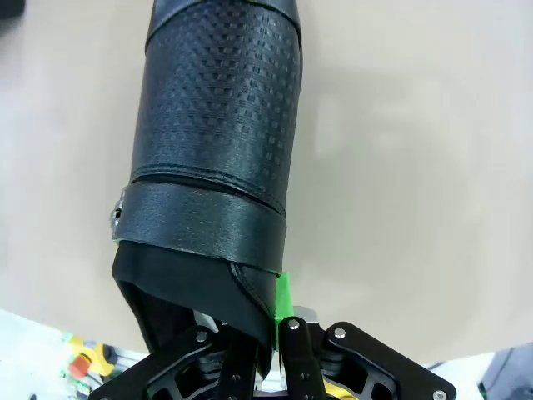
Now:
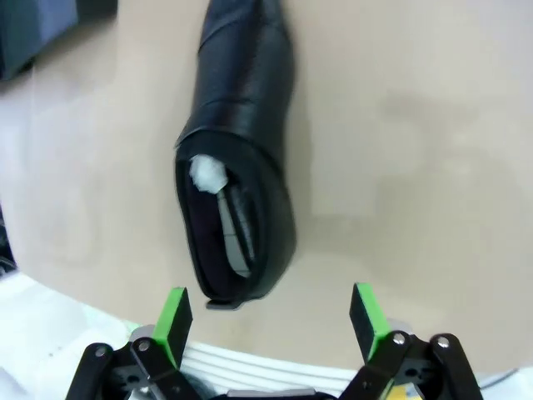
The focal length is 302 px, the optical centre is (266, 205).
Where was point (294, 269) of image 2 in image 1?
hidden
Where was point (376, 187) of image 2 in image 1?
[293, 190]
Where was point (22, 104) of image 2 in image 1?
out of view
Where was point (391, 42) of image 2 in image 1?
[312, 33]
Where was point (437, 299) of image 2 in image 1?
[364, 299]
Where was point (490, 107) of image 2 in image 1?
[422, 103]
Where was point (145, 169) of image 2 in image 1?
[53, 176]
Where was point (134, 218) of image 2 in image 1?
[48, 227]
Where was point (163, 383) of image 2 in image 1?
on the gripper
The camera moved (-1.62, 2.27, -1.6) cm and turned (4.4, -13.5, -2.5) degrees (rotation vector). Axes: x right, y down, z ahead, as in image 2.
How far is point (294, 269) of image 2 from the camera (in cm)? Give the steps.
In image 1: hidden, so can't triangulate
Depth by eye ≈ 27.9 cm
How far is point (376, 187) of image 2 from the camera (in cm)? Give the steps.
In image 1: (293, 190)
Lens distortion: too large to triangulate
Depth by eye ≈ 23.6 cm
